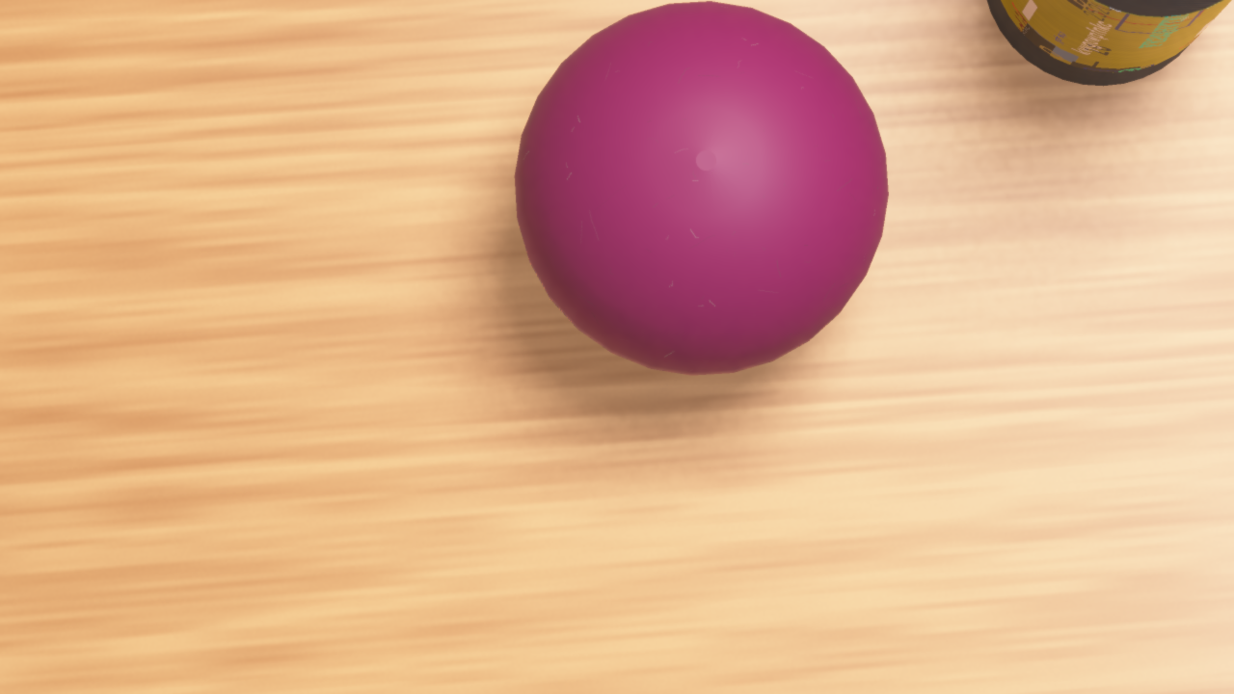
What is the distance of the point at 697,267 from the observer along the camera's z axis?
56.6 centimetres

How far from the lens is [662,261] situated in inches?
22.31

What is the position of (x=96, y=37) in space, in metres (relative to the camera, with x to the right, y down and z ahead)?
(-0.099, -0.059, 0.632)

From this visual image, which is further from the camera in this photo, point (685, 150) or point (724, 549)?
point (724, 549)

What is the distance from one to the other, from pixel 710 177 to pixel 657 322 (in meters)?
0.028

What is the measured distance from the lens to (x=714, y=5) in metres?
0.586

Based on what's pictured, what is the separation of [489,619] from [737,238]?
0.100 meters

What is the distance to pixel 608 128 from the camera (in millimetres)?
568

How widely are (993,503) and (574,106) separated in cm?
11.6

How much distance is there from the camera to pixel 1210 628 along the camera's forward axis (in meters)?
0.622

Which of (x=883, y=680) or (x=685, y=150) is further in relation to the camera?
(x=883, y=680)

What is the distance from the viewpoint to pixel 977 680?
24.46 inches

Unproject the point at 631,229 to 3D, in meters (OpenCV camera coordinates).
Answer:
(0.003, -0.020, 0.566)

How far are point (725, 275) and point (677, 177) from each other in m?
0.019

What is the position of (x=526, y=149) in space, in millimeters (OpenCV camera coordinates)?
(-16, -35, 585)

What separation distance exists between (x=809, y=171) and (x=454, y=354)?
92mm

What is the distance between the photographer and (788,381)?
626mm

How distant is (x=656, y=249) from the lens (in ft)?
1.856

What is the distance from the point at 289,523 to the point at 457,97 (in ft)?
0.283

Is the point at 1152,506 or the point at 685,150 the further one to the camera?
the point at 1152,506

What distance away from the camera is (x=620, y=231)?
1.861ft
